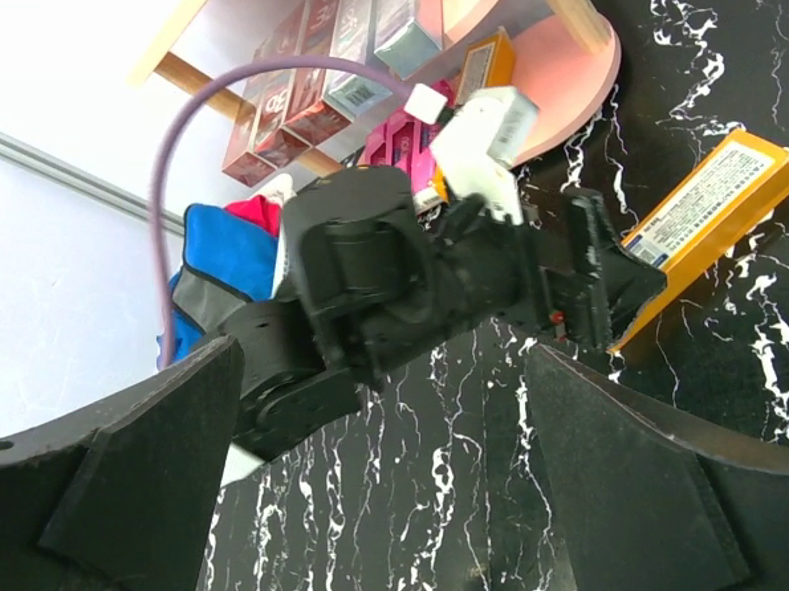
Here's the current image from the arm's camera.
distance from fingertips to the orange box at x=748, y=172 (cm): 35.1
